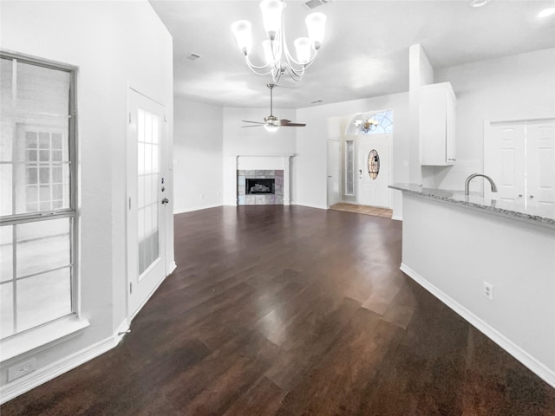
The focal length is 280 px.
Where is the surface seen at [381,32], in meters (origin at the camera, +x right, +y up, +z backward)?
(1.31, 2.22, -3.48)

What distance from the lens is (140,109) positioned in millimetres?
2438

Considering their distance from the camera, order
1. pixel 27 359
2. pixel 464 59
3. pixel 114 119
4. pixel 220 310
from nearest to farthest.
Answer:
pixel 27 359 → pixel 114 119 → pixel 220 310 → pixel 464 59

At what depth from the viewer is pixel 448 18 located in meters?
3.14

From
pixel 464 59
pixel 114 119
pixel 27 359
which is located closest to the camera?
pixel 27 359

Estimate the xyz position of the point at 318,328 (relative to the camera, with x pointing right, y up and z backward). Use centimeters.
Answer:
(33, -96, -221)

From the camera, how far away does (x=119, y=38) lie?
204 centimetres

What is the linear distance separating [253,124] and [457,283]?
7205 mm

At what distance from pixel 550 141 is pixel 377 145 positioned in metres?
4.61

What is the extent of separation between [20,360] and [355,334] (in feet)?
6.96

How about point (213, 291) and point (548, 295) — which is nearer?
point (548, 295)

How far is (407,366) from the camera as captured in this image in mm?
1770

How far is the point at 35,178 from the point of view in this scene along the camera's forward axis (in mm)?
1660

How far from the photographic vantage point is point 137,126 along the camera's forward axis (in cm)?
239

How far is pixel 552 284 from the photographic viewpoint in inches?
64.5

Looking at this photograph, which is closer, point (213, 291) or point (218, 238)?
point (213, 291)

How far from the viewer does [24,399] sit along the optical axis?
151 cm

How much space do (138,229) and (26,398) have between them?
1307 millimetres

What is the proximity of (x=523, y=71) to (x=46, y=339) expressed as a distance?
629 centimetres

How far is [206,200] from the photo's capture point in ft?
26.8

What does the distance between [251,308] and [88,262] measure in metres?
1.34

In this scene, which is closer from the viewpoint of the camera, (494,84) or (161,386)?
(161,386)

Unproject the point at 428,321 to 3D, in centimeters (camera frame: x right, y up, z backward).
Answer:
(126, -95, -229)
